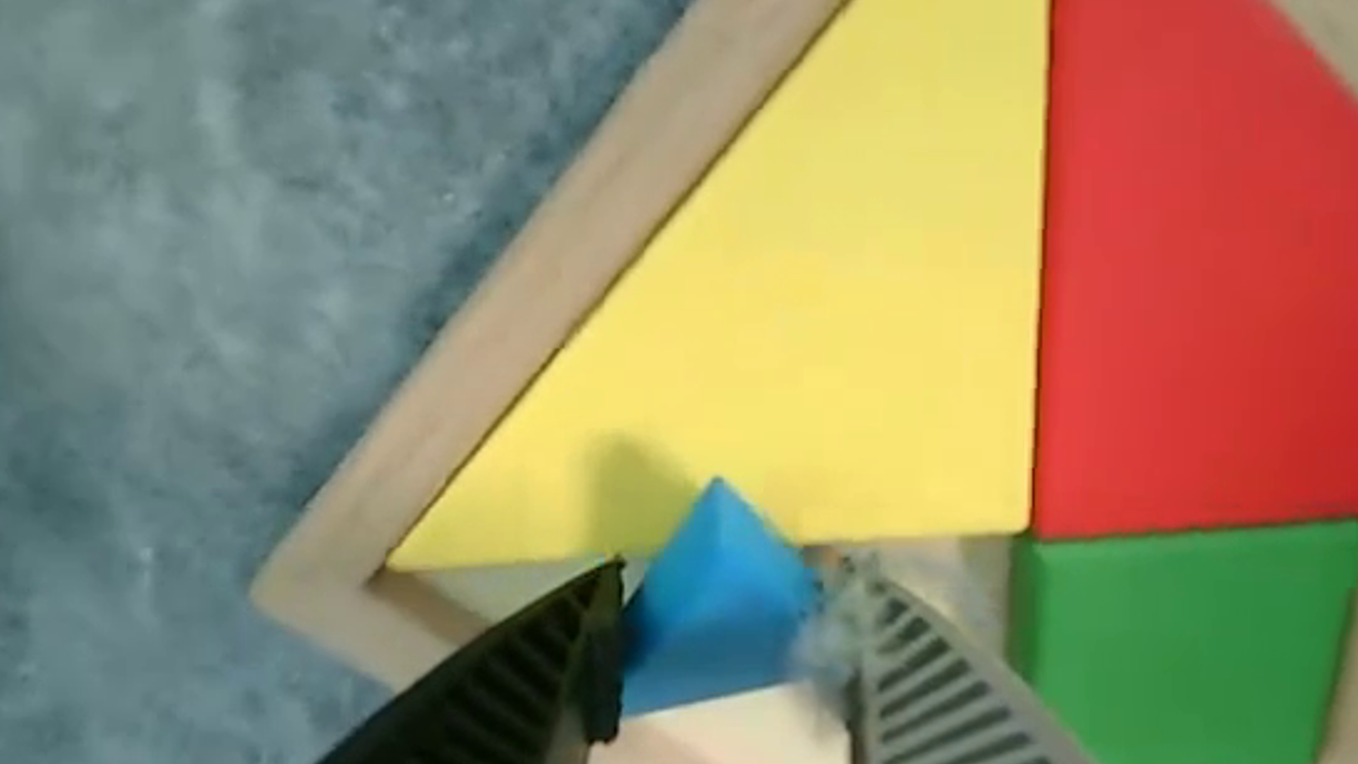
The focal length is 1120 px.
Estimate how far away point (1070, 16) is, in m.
0.096
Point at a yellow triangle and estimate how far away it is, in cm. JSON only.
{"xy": [819, 339], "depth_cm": 11.0}
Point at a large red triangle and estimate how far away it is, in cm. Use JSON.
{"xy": [1262, 354], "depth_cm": 11.0}
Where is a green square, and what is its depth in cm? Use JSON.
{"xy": [1185, 650], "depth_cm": 12.5}
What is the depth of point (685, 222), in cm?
10.5
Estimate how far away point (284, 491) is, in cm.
13.1
